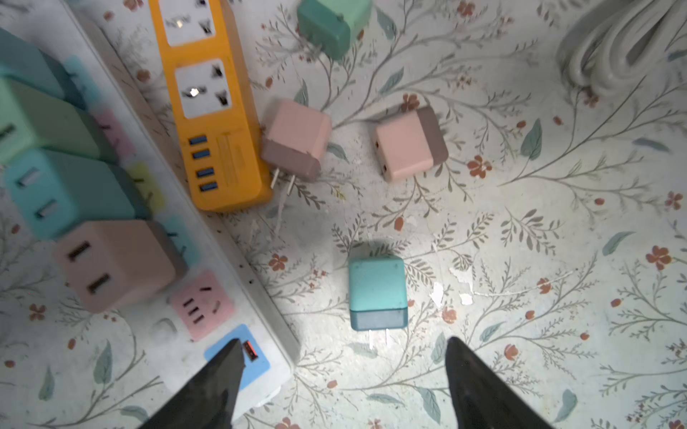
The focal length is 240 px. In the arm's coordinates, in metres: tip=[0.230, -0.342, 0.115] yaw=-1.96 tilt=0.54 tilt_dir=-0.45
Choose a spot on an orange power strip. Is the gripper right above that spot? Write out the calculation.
Orange power strip: at (237, 111)
Spot straight below the gripper: (338, 290)
Gap right in the picture ≈ -0.071 m
Gap up in the picture ≈ 0.122 m
Picture right, in the arm's axes = (cos(yaw), sin(yaw)) = (cos(-1.96), sin(-1.96)) = (-0.379, -0.925)
Picture up, in the arm's axes = (-sin(yaw), cos(yaw)) = (0.925, -0.379)
Move = gap right · picture right + gap up · picture up = -0.071 · (-0.379, -0.925) + 0.122 · (0.925, -0.379) = (0.140, 0.019) m
New position = tip + move = (0.230, -0.342) + (0.140, 0.019) = (0.370, -0.323) m
Length of the move = √(0.140² + 0.019²) = 0.141 m
Lined up (within 0.02 m)? 0.141 ≥ 0.02, so no
